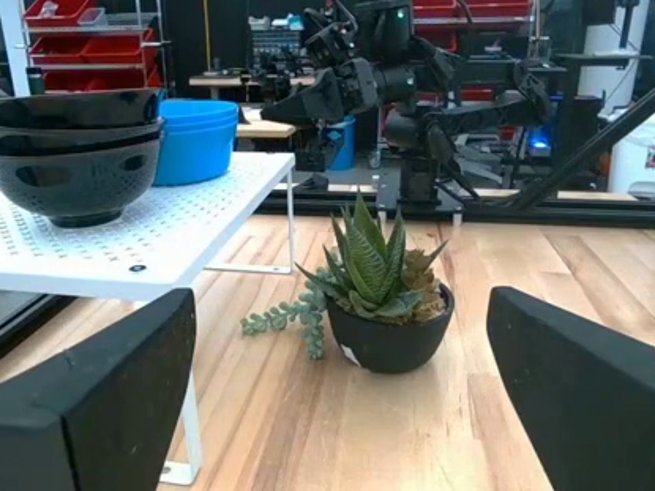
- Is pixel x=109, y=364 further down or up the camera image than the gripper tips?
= down
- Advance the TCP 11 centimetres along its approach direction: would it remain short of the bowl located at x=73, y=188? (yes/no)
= yes
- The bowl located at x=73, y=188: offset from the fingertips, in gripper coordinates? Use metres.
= left: 0.147, down: 0.027 and forward: 0.197
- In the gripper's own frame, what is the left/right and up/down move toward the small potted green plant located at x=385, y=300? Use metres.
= right: 0.052 and down: 0.125
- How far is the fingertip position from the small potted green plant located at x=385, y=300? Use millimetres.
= 276
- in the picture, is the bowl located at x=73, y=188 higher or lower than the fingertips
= higher
